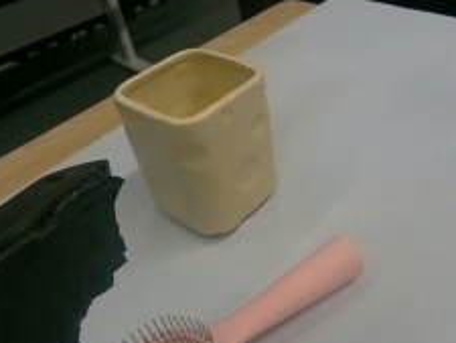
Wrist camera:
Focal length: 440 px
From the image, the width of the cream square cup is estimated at 10.0 centimeters.
